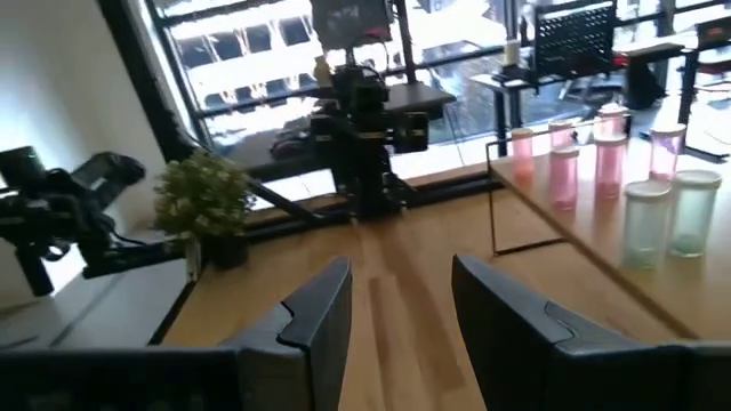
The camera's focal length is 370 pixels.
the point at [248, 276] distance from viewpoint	664 millimetres
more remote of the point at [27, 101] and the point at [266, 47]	the point at [266, 47]
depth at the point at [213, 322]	560 millimetres
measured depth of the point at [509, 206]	713 millimetres
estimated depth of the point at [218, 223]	621 millimetres
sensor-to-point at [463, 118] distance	3751 millimetres
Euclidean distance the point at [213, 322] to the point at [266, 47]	3103 millimetres
